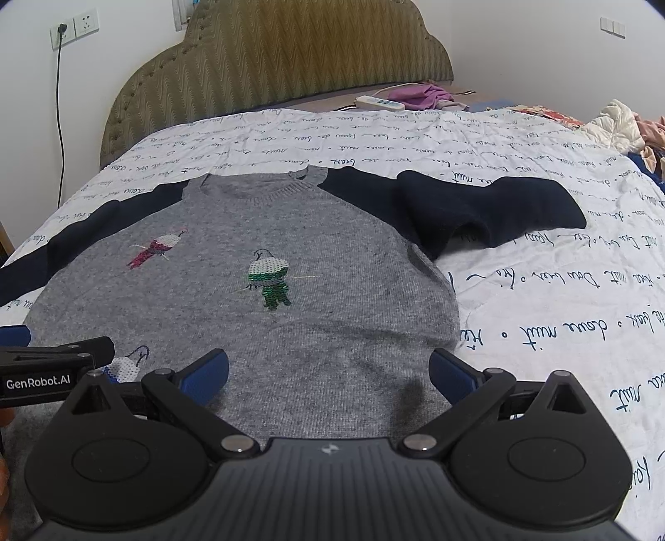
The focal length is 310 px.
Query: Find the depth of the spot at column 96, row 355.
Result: The depth is 14.8 cm.
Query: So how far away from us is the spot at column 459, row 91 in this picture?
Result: 142.1 cm, roughly.
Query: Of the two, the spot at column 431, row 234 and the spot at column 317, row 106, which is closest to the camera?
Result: That would be the spot at column 431, row 234.
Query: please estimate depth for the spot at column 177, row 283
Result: The camera is 26.0 cm from the spot at column 177, row 283.
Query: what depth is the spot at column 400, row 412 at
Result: Close to 16.3 cm.
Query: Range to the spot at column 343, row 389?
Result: About 17.7 cm from the camera.
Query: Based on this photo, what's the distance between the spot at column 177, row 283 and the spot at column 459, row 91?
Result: That's roughly 179.9 cm.
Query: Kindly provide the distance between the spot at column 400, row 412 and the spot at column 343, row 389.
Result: I get 3.7 cm.
